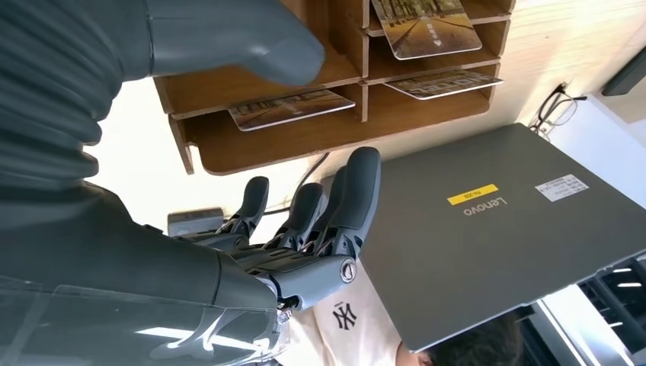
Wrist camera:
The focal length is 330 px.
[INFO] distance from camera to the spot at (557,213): 415 millimetres
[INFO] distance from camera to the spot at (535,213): 417 millimetres
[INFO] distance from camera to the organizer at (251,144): 186 millimetres
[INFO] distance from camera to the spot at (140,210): 399 millimetres
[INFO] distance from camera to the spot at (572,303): 4666 millimetres
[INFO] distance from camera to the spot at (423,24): 177 millimetres
